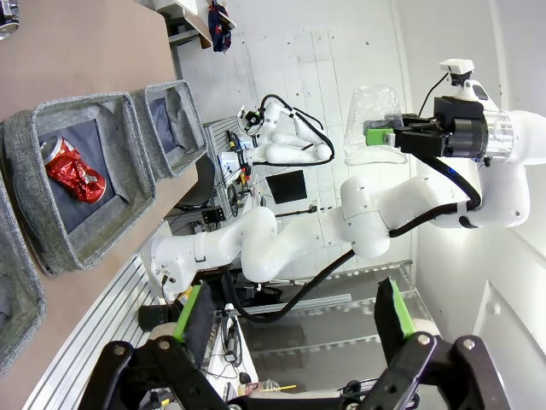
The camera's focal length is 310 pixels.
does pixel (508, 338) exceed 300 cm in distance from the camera no
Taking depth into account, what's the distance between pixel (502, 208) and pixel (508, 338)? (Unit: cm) 228.3 cm
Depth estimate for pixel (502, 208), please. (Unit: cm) 41.1 cm
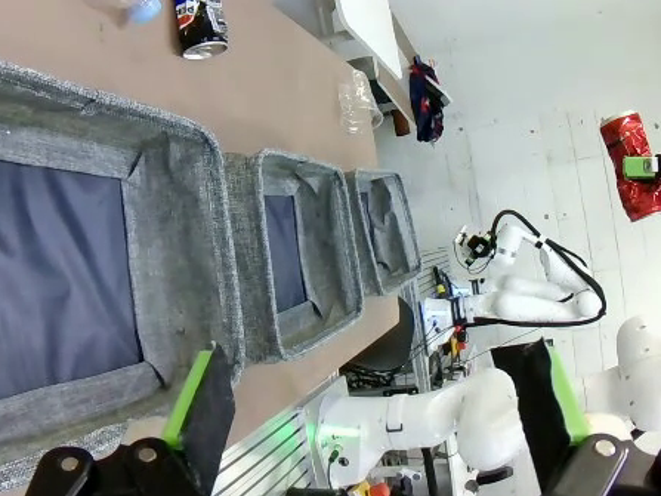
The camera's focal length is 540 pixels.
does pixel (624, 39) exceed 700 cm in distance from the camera no
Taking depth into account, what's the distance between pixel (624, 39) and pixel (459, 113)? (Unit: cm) 137.5 cm
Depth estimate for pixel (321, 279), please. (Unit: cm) 78.7 cm
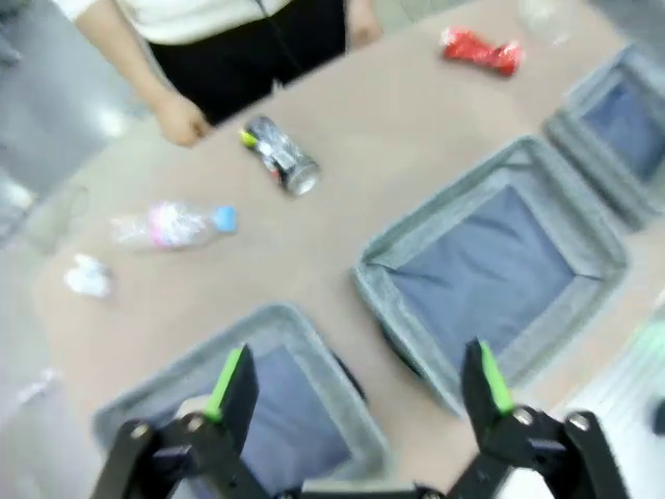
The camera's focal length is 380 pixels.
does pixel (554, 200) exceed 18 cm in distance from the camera yes
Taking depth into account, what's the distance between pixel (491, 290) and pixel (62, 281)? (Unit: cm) 61.1 cm
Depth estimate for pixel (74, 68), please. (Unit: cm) 134.3 cm
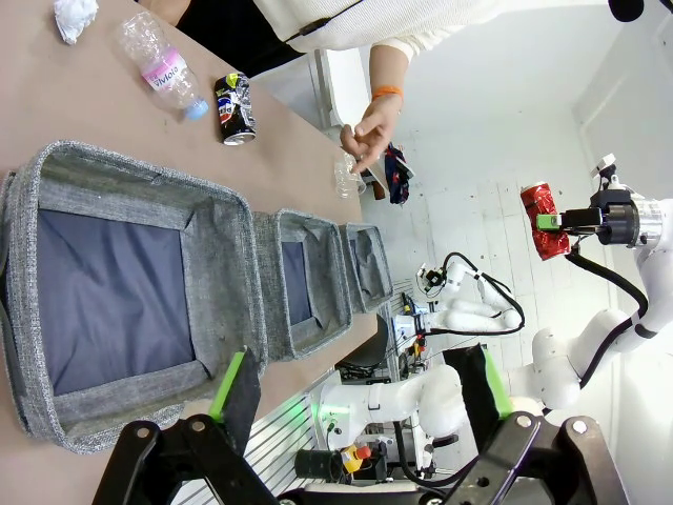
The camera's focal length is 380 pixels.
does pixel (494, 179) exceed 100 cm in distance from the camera yes
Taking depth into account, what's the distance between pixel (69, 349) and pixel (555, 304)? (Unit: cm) 393.5 cm
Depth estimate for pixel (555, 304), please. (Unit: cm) 337.8 cm
